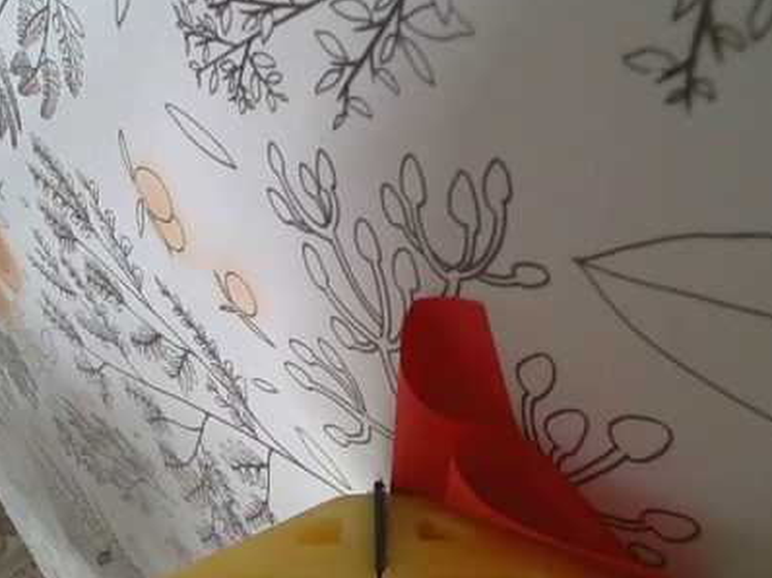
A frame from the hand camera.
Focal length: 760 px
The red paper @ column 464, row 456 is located 22 millimetres from the end effector's fingertips.
